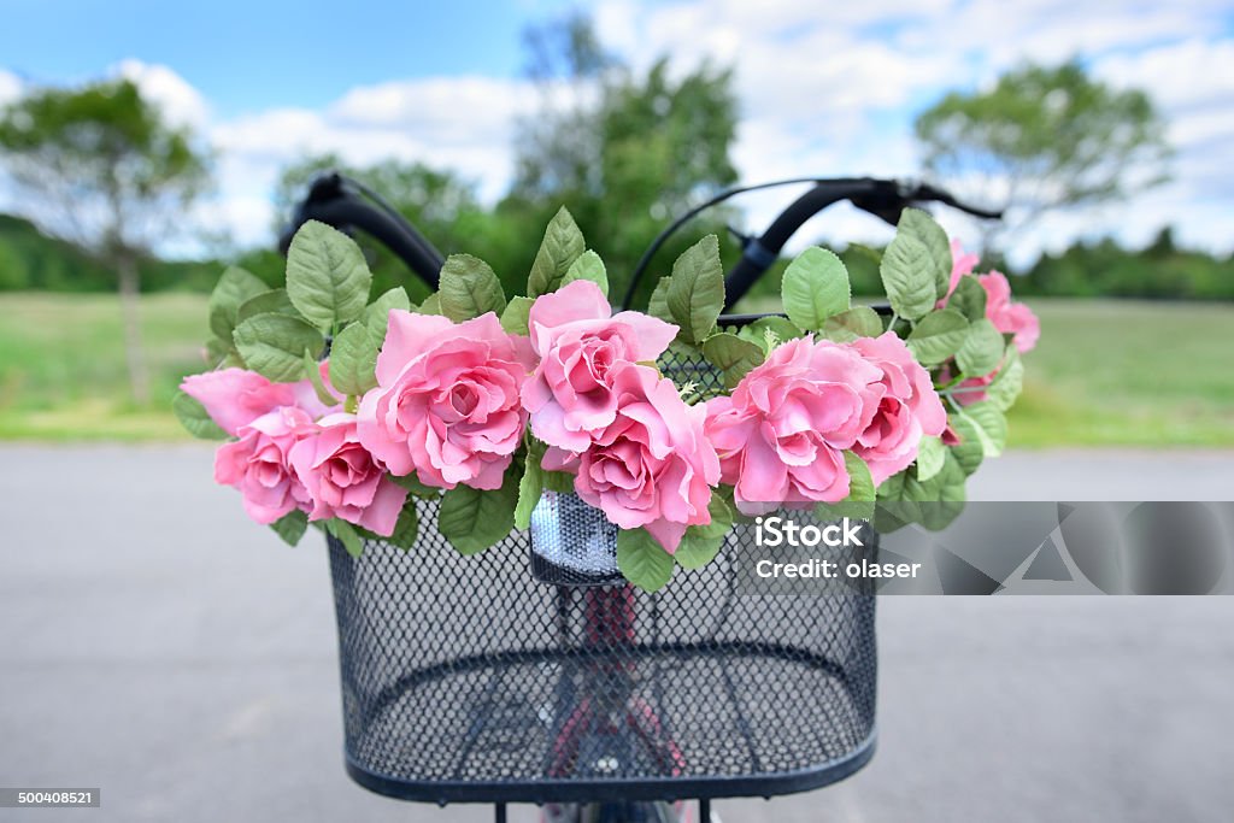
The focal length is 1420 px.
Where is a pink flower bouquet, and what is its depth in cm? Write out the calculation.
Position in the image: (601, 394)
Opposite edges: (175, 406), (1021, 375)
Apparent span = sqrt((1021 - 175)^2 + (406 - 375)^2) = 847 px
Real span: about 51.2 cm
Distance = focal length * real span / apparent span = 1420 * 51.2 / 847 = 85.8 cm
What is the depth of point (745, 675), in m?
1.000
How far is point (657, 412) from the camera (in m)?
0.801
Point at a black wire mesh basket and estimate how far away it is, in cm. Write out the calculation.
Position in the image: (593, 679)
Opposite edges: (341, 664), (874, 693)
Apparent span = sqrt((874 - 341)^2 + (693 - 664)^2) = 534 px
Real span: about 36.4 cm
Distance = focal length * real span / apparent span = 1420 * 36.4 / 534 = 96.8 cm
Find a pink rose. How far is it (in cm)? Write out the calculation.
Position in the image: (646, 459)
Opposite edges: (623, 363), (670, 553)
Apparent span = sqrt((670 - 623)^2 + (553 - 363)^2) = 196 px
Real span: about 11.2 cm
Distance = focal length * real span / apparent span = 1420 * 11.2 / 196 = 81.1 cm
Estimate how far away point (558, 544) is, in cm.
90.5
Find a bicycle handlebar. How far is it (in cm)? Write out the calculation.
Position in the image: (738, 281)
Opposite edges: (285, 233), (999, 212)
Apparent span = sqrt((999 - 285)^2 + (233 - 212)^2) = 714 px
Real span: about 53.5 cm
Distance = focal length * real span / apparent span = 1420 * 53.5 / 714 = 106.4 cm
